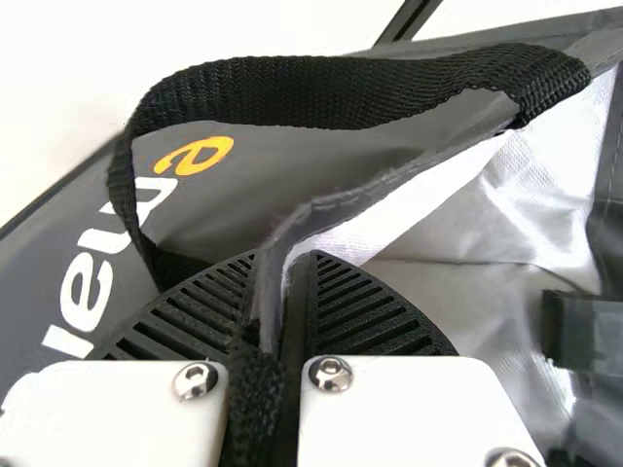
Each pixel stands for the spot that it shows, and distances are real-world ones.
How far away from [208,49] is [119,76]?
7.7cm

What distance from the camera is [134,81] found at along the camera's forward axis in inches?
12.54

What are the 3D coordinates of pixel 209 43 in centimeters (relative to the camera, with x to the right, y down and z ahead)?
(-8.4, -15.2, 31.1)

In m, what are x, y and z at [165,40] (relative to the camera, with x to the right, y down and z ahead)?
(-0.114, -0.147, 0.295)

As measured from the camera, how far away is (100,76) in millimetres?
303

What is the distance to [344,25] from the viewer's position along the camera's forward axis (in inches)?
13.51

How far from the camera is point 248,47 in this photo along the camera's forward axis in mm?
328

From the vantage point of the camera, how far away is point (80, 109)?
12.79 inches

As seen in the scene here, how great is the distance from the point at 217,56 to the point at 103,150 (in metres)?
0.152

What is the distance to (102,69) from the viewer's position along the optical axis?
0.298m

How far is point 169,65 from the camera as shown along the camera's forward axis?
317 mm

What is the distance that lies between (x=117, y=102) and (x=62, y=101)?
0.134 ft

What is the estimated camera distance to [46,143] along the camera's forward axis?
0.346m

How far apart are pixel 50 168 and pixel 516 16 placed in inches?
20.23

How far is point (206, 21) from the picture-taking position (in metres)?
0.294

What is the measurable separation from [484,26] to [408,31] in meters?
0.095

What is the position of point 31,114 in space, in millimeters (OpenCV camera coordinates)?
(-233, -94, 312)
